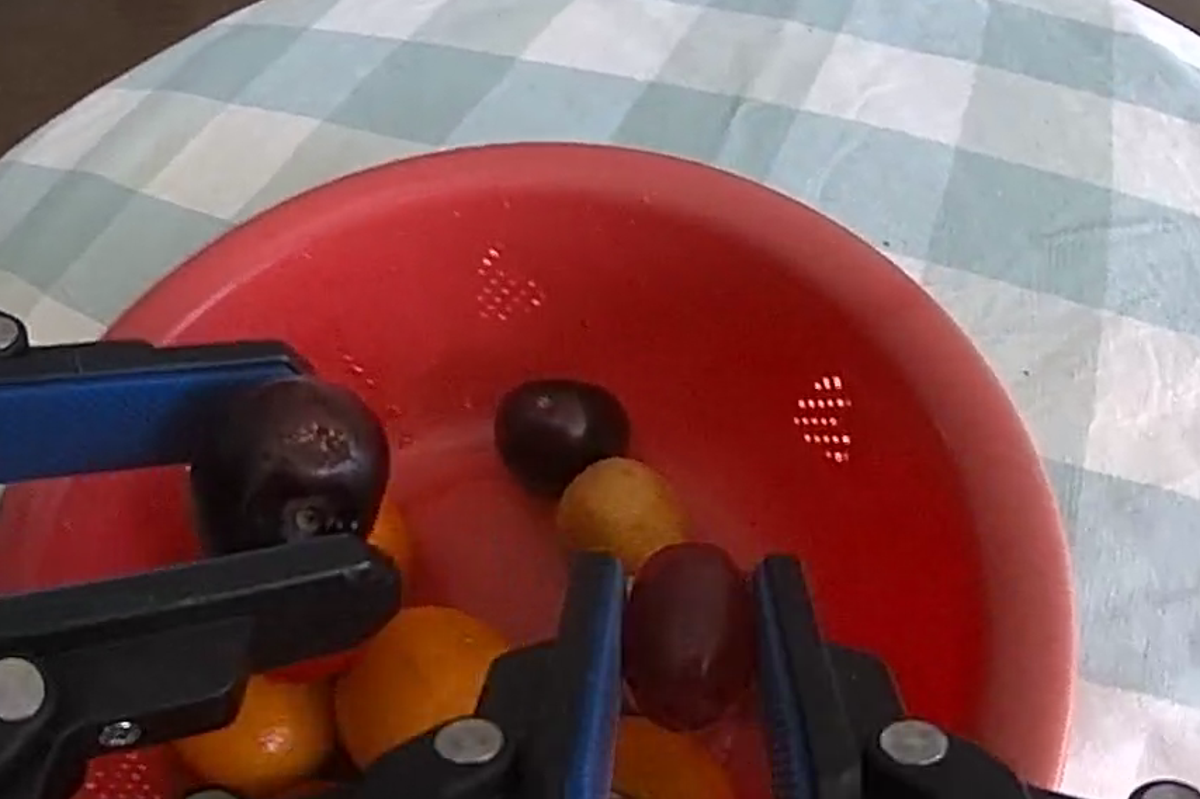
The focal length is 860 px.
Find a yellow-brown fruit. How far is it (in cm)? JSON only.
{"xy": [623, 507], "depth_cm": 16.5}
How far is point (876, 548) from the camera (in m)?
0.153
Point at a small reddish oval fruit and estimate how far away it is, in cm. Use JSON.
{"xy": [687, 629], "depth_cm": 11.2}
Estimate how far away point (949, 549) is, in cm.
13.3
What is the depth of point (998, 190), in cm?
24.9
